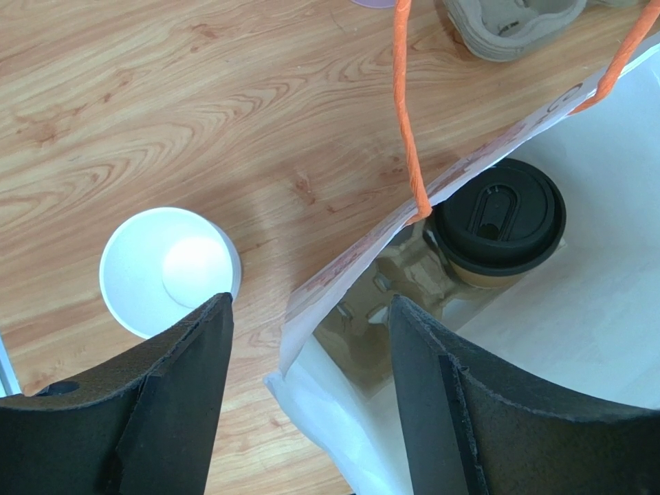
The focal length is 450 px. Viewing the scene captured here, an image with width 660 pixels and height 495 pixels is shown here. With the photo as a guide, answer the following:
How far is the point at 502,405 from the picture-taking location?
6.3 centimetres

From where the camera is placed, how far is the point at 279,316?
0.420 metres

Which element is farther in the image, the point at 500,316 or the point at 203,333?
the point at 500,316

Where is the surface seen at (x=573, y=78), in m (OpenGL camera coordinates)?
(0.234, 0.163, -0.438)

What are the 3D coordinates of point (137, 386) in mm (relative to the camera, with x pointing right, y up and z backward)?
(-32, -23, -73)

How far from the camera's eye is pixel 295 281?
16.67 inches

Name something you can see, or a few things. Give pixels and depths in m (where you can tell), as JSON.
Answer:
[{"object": "bag", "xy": [651, 258]}, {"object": "orange handle", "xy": [405, 113]}, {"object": "table", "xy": [73, 124], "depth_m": 0.421}, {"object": "pulp carrier", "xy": [377, 284], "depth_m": 0.415}, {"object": "coffee", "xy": [498, 214], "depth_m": 0.296}]

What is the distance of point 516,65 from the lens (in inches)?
17.21

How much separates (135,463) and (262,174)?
375 mm

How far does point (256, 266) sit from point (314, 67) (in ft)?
0.655

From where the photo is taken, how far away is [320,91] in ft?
1.411

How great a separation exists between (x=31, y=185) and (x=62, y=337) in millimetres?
151

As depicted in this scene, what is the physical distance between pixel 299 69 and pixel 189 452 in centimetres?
39.8

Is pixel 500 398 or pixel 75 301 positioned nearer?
pixel 500 398

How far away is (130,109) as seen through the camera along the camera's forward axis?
42.3 cm

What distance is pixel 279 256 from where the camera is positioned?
0.424m

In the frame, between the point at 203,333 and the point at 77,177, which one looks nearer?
the point at 203,333

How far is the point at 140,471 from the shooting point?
6.9cm
